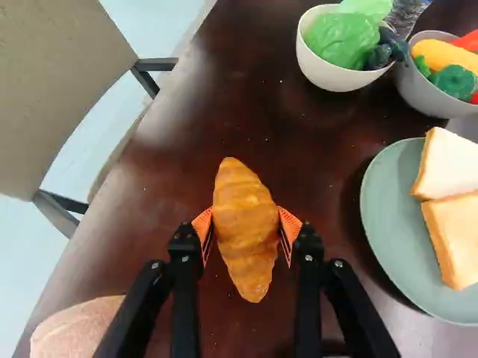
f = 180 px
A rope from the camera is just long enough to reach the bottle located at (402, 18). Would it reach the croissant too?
yes

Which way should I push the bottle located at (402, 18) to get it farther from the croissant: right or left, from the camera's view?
right

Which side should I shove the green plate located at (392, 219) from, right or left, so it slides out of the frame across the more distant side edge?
right

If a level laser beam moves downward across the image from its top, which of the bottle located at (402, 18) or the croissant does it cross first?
the bottle

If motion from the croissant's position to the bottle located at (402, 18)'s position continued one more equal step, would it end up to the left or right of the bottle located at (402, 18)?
right

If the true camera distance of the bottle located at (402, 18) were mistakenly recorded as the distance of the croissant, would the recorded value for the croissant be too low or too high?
too high

